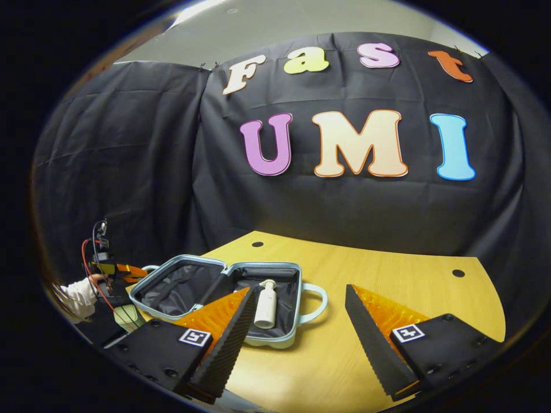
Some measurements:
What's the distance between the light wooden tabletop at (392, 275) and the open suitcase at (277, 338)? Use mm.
455 millimeters
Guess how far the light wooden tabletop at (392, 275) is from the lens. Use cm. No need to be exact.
I'd estimate 49 centimeters.
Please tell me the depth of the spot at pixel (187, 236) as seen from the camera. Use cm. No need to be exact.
Somewhere near 113 centimeters.
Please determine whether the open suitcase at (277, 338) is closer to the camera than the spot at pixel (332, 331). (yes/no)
Yes
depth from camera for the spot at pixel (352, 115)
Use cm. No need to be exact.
63 centimeters.
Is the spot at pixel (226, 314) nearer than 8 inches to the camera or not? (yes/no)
Yes
